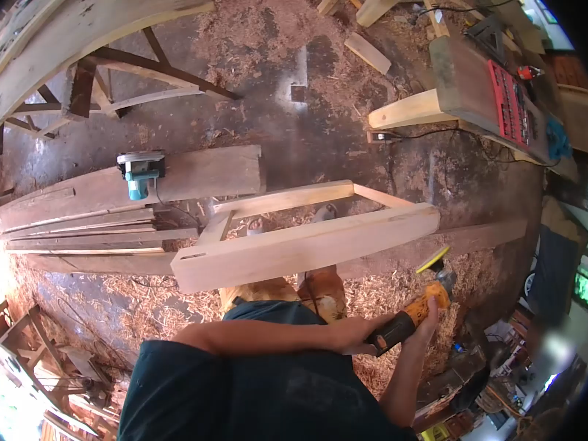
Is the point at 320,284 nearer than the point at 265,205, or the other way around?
the point at 320,284

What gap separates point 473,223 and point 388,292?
3.835 ft

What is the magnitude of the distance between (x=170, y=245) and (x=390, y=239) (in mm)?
1177

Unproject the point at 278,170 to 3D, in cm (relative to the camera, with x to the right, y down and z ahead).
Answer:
(-8.2, -27.3, 122.4)

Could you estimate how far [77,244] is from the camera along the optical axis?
1023 mm

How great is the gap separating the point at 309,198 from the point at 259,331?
0.855 meters

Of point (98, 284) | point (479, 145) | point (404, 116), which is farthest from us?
point (479, 145)

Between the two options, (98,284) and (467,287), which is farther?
(467,287)

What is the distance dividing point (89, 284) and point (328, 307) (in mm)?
1772

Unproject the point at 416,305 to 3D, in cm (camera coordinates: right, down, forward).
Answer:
(26.5, 17.8, 40.7)

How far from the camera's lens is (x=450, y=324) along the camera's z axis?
63.80 inches

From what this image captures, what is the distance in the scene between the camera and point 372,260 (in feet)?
4.475

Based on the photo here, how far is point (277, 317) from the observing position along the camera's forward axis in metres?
0.467

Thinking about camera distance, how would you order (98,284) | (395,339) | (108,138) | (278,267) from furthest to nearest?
(98,284) → (108,138) → (278,267) → (395,339)

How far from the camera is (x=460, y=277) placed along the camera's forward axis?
1.802 meters

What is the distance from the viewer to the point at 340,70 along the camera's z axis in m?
1.105

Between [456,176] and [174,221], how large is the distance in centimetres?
210.3

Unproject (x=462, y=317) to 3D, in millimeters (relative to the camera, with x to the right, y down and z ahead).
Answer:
(2010, 1110, 1908)

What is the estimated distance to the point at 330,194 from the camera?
1.118m

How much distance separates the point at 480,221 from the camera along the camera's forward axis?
5.720 feet

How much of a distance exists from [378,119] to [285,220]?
0.781 metres

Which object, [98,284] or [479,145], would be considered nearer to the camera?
[98,284]

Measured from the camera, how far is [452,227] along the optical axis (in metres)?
1.546
